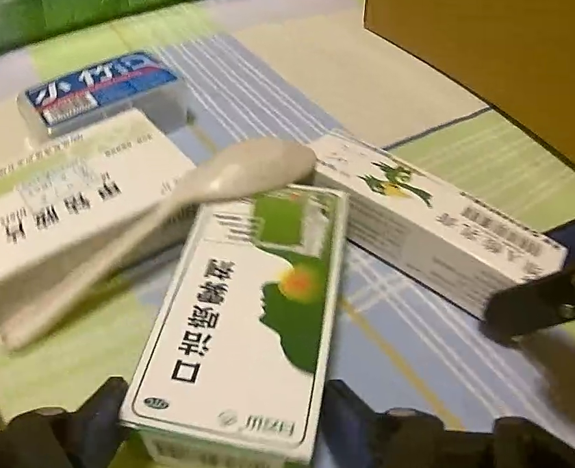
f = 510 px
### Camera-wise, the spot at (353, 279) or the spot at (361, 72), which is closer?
spot at (353, 279)

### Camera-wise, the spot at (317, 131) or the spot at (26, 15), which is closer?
spot at (317, 131)

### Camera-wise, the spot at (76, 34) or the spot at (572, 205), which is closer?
spot at (572, 205)

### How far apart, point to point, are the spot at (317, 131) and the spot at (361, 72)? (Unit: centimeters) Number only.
8.4

